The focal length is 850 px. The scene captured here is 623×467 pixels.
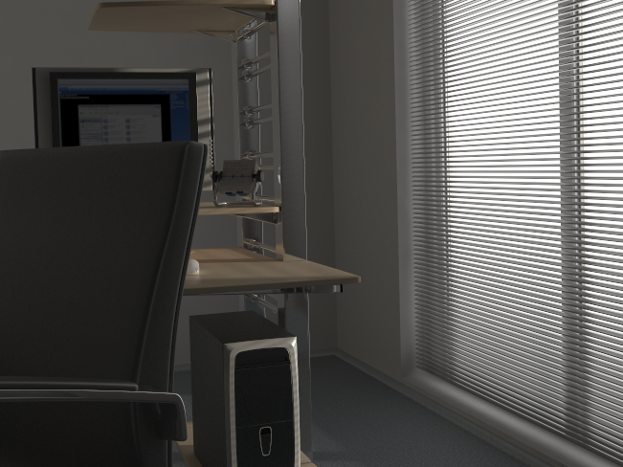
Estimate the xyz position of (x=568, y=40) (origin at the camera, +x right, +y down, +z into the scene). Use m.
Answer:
(0.85, -0.63, 2.76)

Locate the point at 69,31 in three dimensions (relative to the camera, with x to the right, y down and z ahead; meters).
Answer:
(-1.14, -0.95, 3.99)

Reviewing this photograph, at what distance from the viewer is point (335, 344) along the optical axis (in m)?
4.53

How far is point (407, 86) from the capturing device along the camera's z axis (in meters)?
3.70

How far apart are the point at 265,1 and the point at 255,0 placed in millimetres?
30

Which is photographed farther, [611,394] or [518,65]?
[518,65]

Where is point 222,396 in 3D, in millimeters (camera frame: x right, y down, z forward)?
(-228, 417, 2193)

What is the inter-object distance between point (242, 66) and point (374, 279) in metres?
1.50

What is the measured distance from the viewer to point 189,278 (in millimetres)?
2108

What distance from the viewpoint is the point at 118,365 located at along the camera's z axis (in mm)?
1199

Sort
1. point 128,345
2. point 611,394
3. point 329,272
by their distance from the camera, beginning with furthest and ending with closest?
point 611,394 → point 329,272 → point 128,345

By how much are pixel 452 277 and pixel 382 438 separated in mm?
710

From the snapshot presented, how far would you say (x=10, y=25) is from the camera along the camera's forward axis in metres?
3.90

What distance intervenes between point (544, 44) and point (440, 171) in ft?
2.66

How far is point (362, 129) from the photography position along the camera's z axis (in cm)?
406

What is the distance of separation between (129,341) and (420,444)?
6.72 ft

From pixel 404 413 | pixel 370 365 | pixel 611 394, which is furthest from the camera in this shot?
pixel 370 365

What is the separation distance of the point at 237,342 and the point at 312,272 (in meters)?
0.26

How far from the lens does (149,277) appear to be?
1.21m

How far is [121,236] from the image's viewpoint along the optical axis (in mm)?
1271

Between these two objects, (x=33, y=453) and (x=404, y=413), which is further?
(x=404, y=413)

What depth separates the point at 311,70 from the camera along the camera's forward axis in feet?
14.4

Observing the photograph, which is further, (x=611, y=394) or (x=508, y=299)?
(x=508, y=299)
